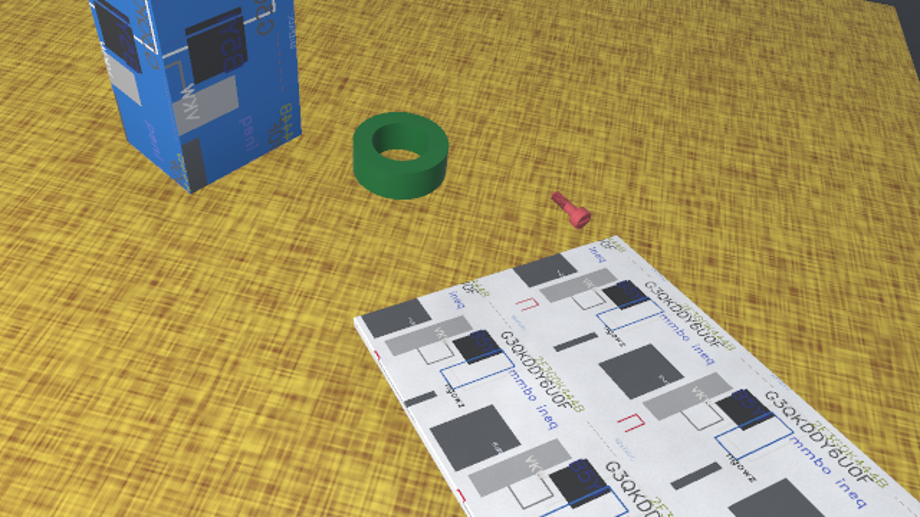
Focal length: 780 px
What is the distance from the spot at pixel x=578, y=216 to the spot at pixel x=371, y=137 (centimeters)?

12.0 centimeters

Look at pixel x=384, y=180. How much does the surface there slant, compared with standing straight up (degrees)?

0 deg

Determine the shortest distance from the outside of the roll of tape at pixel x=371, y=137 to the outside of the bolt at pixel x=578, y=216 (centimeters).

6.0 centimeters

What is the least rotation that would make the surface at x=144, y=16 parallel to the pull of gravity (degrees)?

0 deg

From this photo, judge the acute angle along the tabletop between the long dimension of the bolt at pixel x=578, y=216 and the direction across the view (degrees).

53 deg

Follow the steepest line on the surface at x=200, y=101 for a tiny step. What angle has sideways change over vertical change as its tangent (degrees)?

0 deg

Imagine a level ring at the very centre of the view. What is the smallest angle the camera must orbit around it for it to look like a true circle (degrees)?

43 deg

